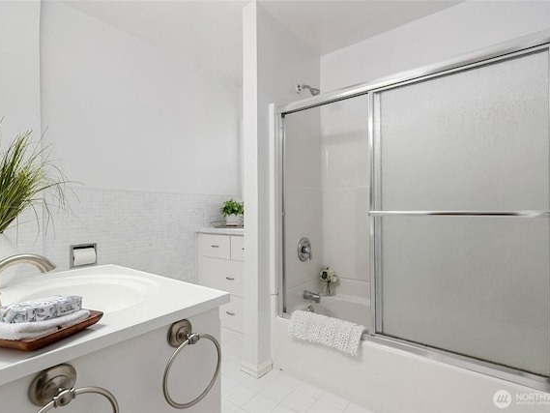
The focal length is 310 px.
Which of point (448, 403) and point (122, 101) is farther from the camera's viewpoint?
point (122, 101)

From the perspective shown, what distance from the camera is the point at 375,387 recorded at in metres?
1.59

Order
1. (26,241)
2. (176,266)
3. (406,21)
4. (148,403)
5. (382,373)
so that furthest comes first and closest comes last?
1. (176,266)
2. (406,21)
3. (26,241)
4. (382,373)
5. (148,403)

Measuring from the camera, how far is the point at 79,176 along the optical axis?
213 cm

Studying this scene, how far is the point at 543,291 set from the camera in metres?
1.25

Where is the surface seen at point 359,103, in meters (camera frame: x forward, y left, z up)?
(1.84, -0.50, 0.61)

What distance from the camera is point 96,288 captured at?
1007mm

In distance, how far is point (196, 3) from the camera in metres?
2.05

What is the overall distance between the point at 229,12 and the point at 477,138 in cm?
178

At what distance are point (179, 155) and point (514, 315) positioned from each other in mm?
2547

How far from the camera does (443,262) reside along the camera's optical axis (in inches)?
58.3

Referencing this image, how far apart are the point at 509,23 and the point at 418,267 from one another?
1.69 m

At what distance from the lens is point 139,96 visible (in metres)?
2.48

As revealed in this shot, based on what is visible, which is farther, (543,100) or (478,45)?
(478,45)

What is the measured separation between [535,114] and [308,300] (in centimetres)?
165

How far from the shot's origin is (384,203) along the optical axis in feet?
5.37

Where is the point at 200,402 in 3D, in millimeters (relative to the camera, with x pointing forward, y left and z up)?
(833, 202, -531)

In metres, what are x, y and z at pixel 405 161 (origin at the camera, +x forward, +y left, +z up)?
(1.59, -0.67, 0.23)

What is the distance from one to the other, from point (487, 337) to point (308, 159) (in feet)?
4.98

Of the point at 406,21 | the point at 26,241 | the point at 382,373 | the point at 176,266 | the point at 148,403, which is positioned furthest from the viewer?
the point at 176,266

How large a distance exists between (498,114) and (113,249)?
8.17 ft

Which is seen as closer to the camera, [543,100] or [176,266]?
[543,100]

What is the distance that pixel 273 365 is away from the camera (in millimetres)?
2027
